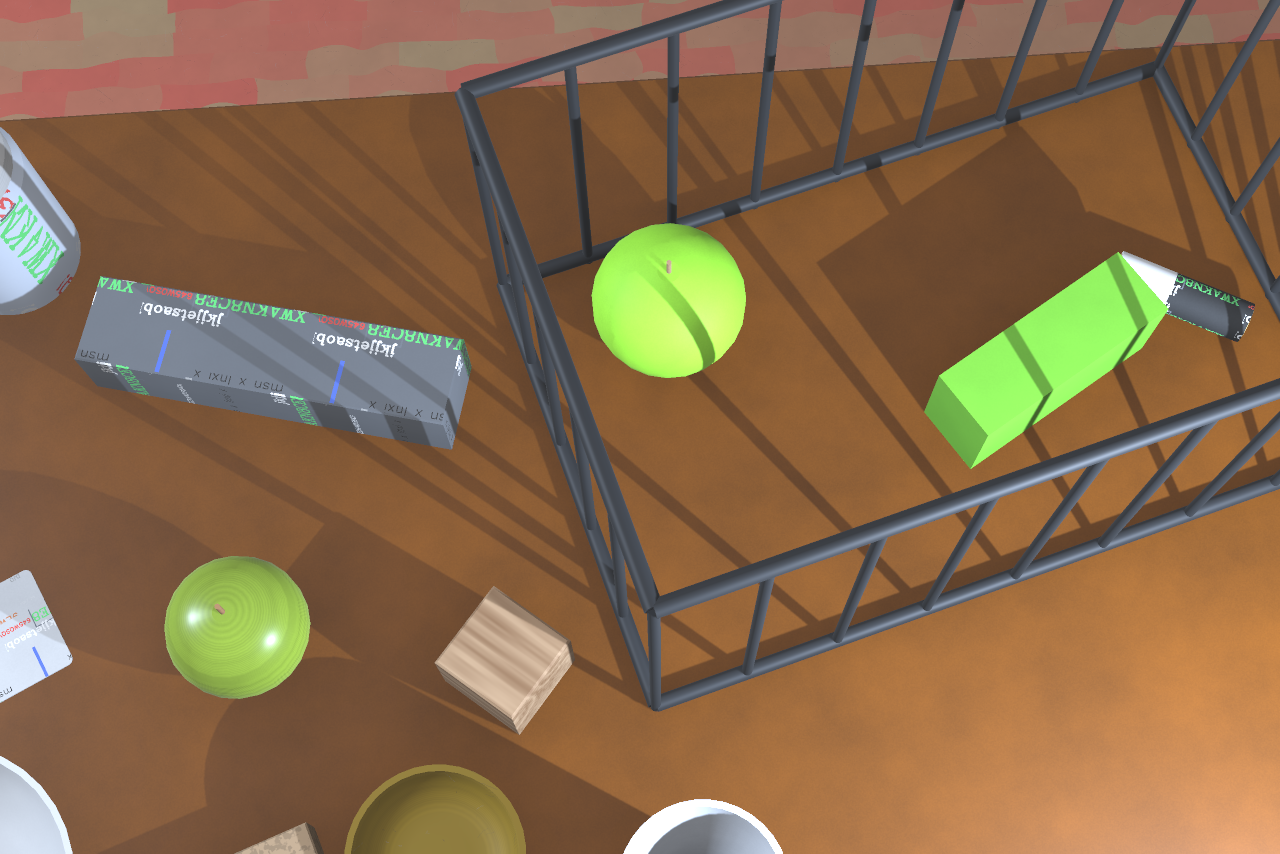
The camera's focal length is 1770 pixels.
What is the distance between the camera and the battery located at 1195,299 (mm)? Just the number.
Answer:
882
How far into the scene is the box located at 275,362, counting from the camera (mm)? Just the number.
Answer:
857
Depth to the point at 215,567, please. Give it in mm. Just the number.
Answer:
809
At what distance from the camera does the point at 215,297 appear (mm)? Just the number.
Answer:
869
